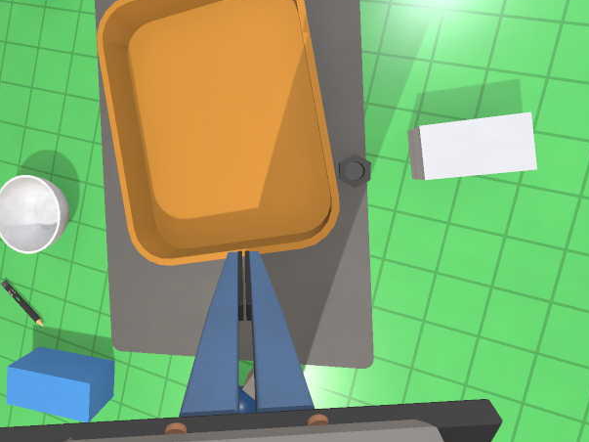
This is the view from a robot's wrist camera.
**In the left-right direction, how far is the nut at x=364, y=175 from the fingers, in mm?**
131 millimetres to the right.

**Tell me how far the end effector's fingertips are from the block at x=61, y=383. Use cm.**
Distance is 39.6 centimetres.

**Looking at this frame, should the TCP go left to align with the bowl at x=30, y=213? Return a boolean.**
true

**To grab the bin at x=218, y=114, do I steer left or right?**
Left, judging by the image.

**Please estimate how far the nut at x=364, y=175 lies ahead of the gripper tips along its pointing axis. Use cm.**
About 18.8 centimetres along the axis.

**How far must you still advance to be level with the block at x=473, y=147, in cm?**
15.3 centimetres or so.

